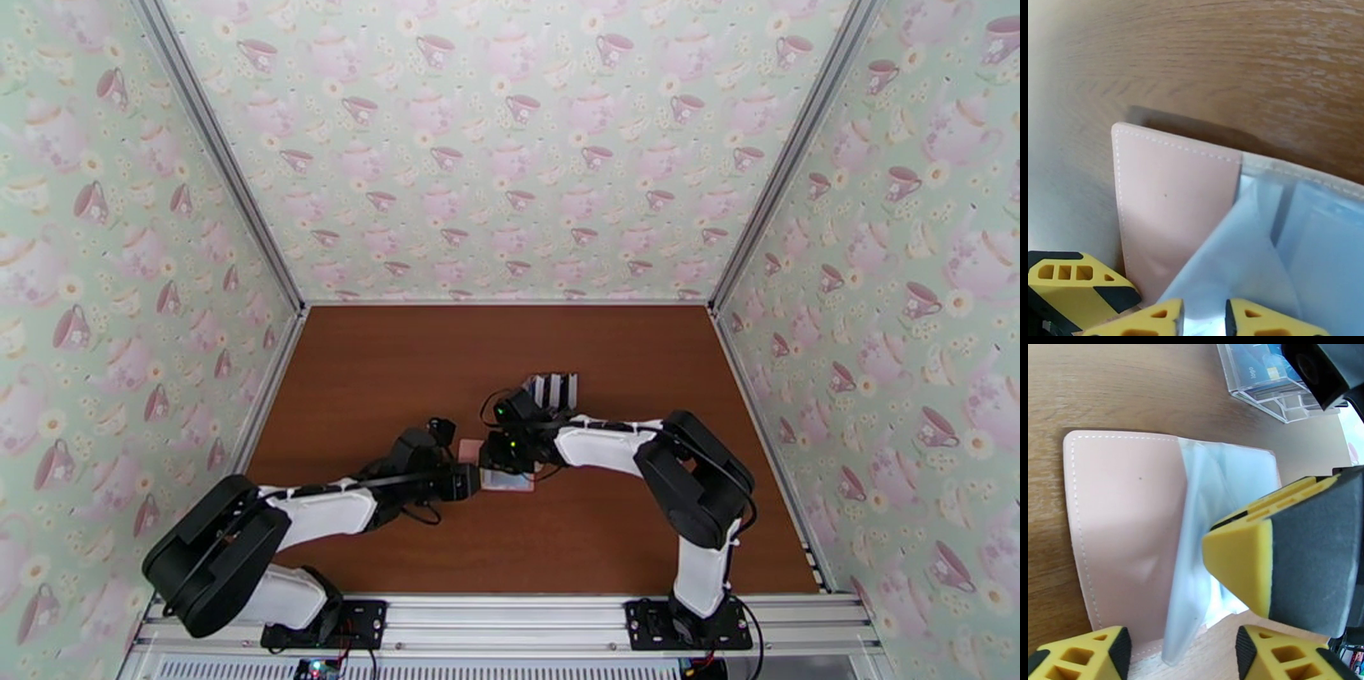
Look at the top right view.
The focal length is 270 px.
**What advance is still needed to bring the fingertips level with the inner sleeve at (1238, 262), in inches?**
Estimated 0.3 in.

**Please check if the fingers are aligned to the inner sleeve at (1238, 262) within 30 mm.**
yes

